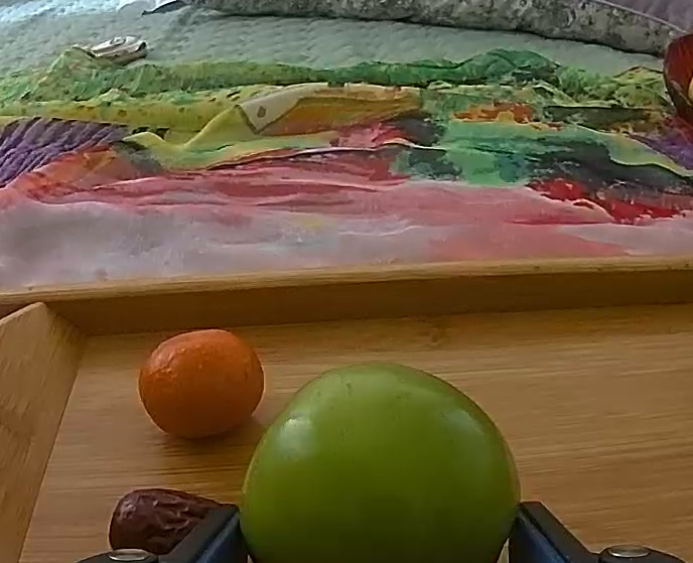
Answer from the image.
Straight-line distance, the spot at (96,0) to the spot at (676,221) (millimeters)? A rough figure will do. The actual distance between the spot at (96,0) and the spot at (676,221) is close to 1068 mm.
delta depth the spot at (96,0) vs the spot at (676,221) (millimeters)? A rough figure will do. The distance from the camera to the spot at (96,0) exceeds that to the spot at (676,221) by 784 mm.
Do you think the spot at (649,387) or the spot at (532,196) is closer to the camera? Of the two, the spot at (649,387) and the spot at (532,196), the one nearest the camera is the spot at (649,387).
The spot at (95,265): less than 500 mm from camera? yes
Please estimate how far the spot at (532,196) lies from the spot at (606,153). In millimeters, please. A rough figure will do. From the spot at (532,196) to the spot at (606,153) it is 85 mm.
What distance separates the spot at (606,153) from the camera (millimeters)? A rough figure will do. The distance from the camera to the spot at (606,153) is 426 mm.
Straight-line distance, the spot at (542,495) to the spot at (95,265) (millimeters)? A rough figure will do. The spot at (542,495) and the spot at (95,265) are 217 mm apart.
